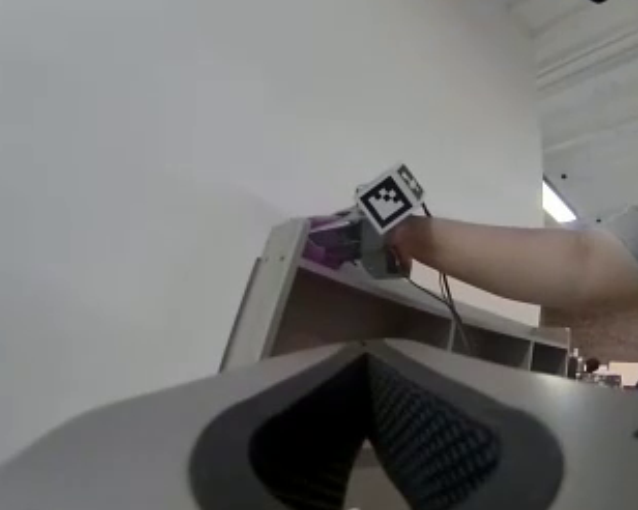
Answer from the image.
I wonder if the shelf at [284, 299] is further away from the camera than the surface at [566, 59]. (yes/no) No
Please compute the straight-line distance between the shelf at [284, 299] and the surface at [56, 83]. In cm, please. Just about 47.6 cm.
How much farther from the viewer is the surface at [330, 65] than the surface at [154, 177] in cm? That's about 15.5 cm.
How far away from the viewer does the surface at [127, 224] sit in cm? I'd say 42.0 cm.
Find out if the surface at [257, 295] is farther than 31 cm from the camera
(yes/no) Yes
